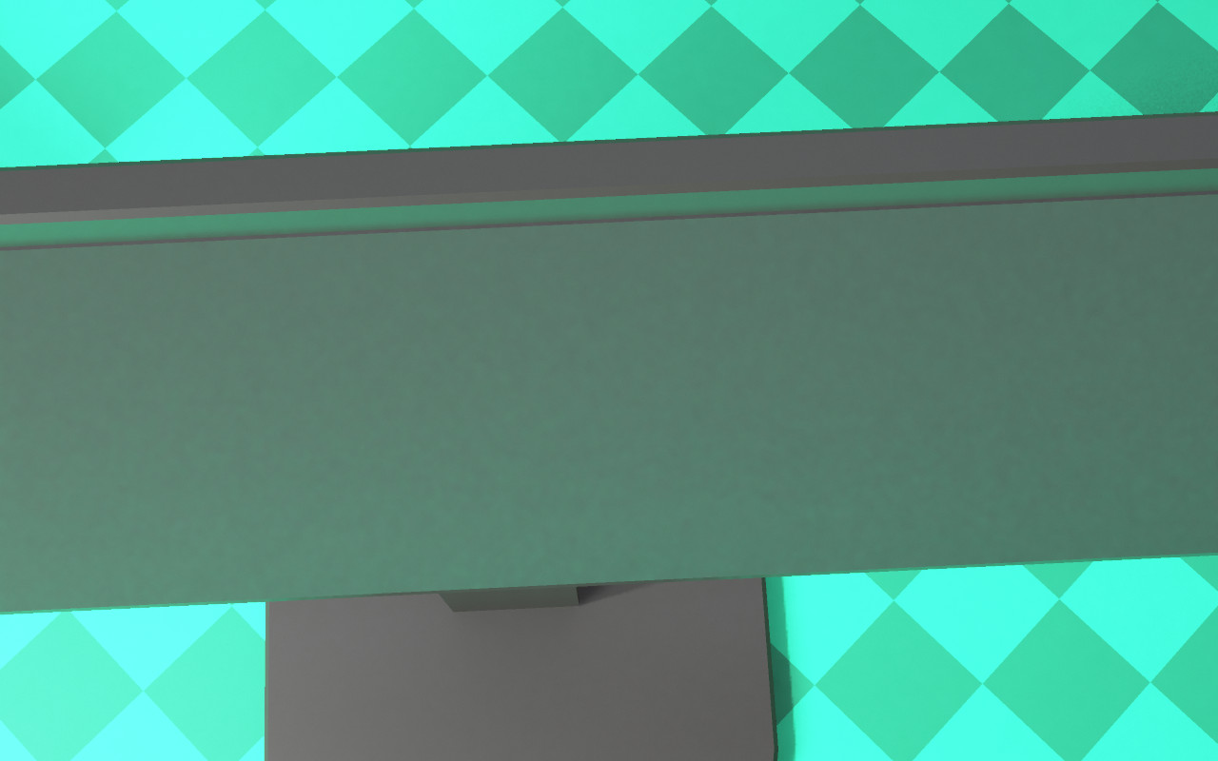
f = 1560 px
Query: How far into the scene is the spot at (357, 622), counting from the camera? Reply in plain English.
Result: The spot at (357, 622) is at a depth of 0.679 meters.
Query: Quick one: depth of the spot at (29, 426)? Reply in plain English.
Result: Looking through the camera, the spot at (29, 426) is about 0.298 meters away.
Query: is the spot at (199, 637) behind the spot at (654, 416) depth-wise
Write 1 for yes and 0 for no.
Result: 1
Query: Need to know the nearer one: the spot at (312, 149) or the spot at (819, 568). Reply in plain English.
Result: From the camera's viewpoint, the closer of the spot at (312, 149) and the spot at (819, 568) is the spot at (819, 568).
Query: how far away is the spot at (381, 656) from the camera in this shot
Reply in plain English.
Result: The spot at (381, 656) has a depth from the camera of 0.675 meters.
Query: Distance, the spot at (819, 568) to the spot at (29, 426)? Reply in plain English.
Result: Measured point to point, the spot at (819, 568) and the spot at (29, 426) are 0.304 meters apart.
Query: How much distance lies between the spot at (199, 637) and the spot at (312, 149), point to point? Reply in plain English.
Result: The distance from the spot at (199, 637) to the spot at (312, 149) is 0.236 meters.
